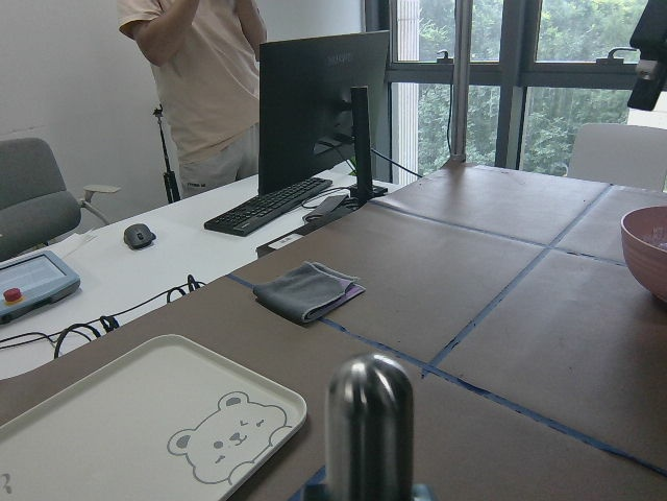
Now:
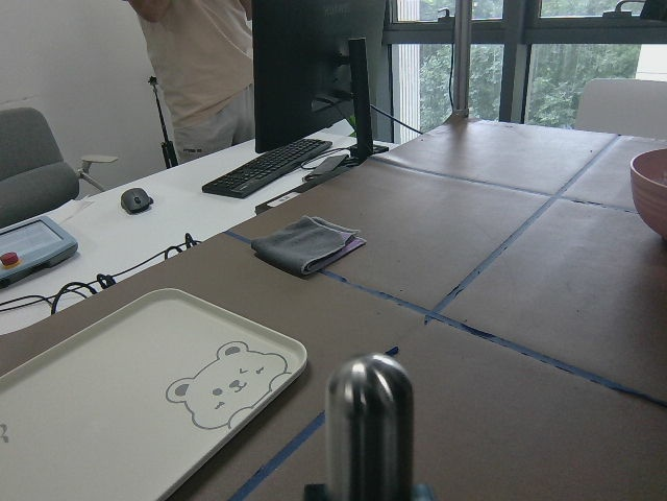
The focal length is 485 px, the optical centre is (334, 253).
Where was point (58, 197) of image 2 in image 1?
[60, 226]
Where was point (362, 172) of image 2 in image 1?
[361, 216]
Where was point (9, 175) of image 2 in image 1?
[13, 204]
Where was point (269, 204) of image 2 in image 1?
[271, 245]
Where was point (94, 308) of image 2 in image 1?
[97, 353]
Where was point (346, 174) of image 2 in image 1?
[346, 218]
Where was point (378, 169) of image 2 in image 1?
[378, 214]
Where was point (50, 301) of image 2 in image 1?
[52, 339]
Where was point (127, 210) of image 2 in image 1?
[130, 245]
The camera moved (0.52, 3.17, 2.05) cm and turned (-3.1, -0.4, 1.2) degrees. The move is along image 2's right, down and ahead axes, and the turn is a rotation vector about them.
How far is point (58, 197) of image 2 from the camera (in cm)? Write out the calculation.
Same point in image 1: (60, 226)
Lens distortion: small
Without the rotation = (60, 226) rotated by (3.1, 0.4, -1.2) degrees = (63, 205)
Parallax in y = 205 - 197 = 8 px, too small to triangulate
Estimated depth ≈ 205.5 cm
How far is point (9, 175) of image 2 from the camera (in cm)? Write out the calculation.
Same point in image 1: (13, 204)
Lens distortion: small
Without the rotation = (13, 204) rotated by (3.1, 0.4, -1.2) degrees = (15, 184)
Parallax in y = 184 - 175 = 9 px, too small to triangulate
Estimated depth ≈ 194.5 cm
